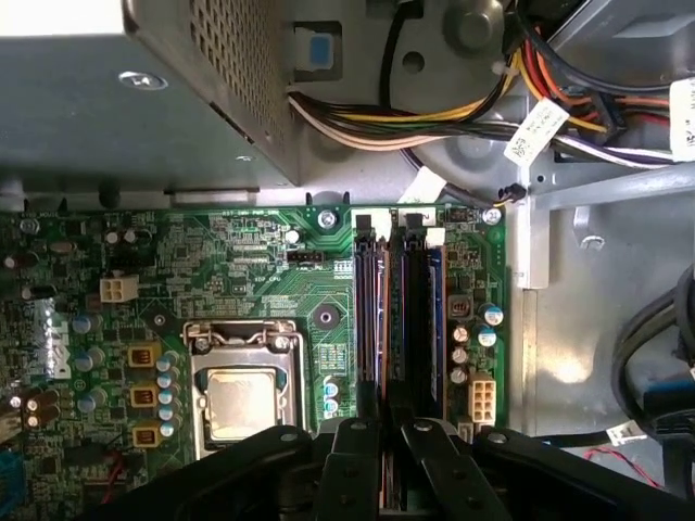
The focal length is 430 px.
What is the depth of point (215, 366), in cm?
19.0
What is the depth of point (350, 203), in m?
0.198
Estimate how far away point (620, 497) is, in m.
0.080
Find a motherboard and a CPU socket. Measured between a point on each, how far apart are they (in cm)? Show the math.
Motherboard: at (167, 333), depth: about 19.3 cm
CPU socket: at (247, 363), depth: about 19.0 cm
Gap across the image: about 3.9 cm
Depth gap = 19.3 - 19.0 = 0.3 cm
Total distance = sqrt(gap across the image^2 + depth gap^2) = sqrt(3.9^2 + 0.3^2) = 3.9 cm
